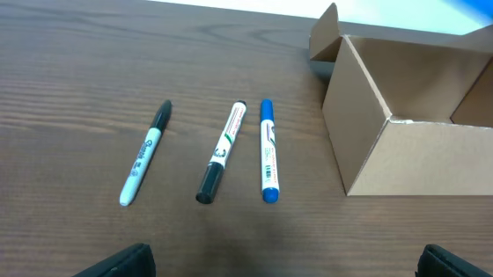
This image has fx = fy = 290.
Prompt: right or left: gripper position relative to the box at pixel (445, 124) in the photo?
Response: left

Prompt: In this wrist-camera shot, is the blue marker at pixel (270, 185) to the right or the left of the box at pixel (445, 124)?
Response: left

Prompt: In the image, does the box at pixel (445, 124) appear up or down from the blue marker at pixel (270, 185)?
Response: up

